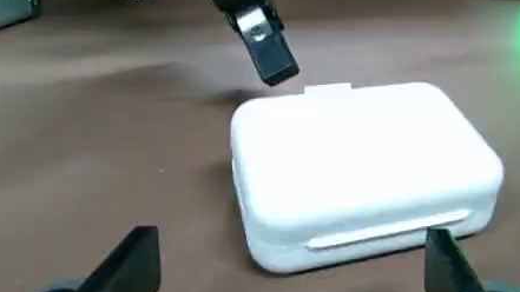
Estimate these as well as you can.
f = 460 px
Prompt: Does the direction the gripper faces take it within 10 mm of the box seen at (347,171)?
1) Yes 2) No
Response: 2

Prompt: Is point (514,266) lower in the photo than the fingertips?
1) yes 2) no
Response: 1

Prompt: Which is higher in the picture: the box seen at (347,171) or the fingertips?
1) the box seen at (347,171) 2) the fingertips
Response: 1

